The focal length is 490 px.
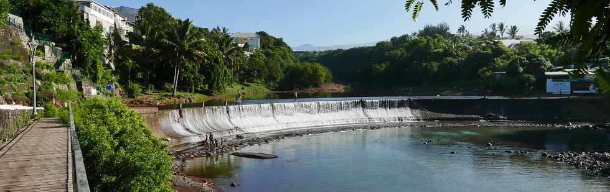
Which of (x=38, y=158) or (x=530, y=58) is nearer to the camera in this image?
(x=38, y=158)

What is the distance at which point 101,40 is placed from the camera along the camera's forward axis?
39812 millimetres

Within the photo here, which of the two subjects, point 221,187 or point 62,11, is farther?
point 62,11

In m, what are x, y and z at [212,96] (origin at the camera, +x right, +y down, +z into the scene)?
(-10.79, 0.07, 57.03)

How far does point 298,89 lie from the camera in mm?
77375

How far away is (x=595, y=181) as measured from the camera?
2111 centimetres

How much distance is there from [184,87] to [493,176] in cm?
3930

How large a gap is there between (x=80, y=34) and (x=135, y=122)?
2239 cm

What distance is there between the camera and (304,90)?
77.3 m

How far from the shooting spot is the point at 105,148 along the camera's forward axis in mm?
11547

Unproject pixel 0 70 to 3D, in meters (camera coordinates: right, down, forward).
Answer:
(-15.95, -1.34, 25.59)

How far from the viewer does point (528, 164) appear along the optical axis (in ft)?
81.5

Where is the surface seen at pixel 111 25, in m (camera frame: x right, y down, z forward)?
(-24.01, -8.74, 60.72)

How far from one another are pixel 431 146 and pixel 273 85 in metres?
50.3

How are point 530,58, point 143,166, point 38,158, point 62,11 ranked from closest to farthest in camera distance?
1. point 38,158
2. point 143,166
3. point 62,11
4. point 530,58

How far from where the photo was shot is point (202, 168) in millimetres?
23562

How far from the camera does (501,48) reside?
6950 cm

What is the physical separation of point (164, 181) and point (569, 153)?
78.4ft

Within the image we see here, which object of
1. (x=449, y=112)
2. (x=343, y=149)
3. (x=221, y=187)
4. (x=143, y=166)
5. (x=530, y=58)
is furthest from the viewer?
(x=530, y=58)

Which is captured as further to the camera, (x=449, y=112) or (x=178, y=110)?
(x=449, y=112)

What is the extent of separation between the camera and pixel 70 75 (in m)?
33.5

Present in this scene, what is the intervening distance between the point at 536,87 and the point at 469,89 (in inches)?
431

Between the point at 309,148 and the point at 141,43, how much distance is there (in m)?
31.4
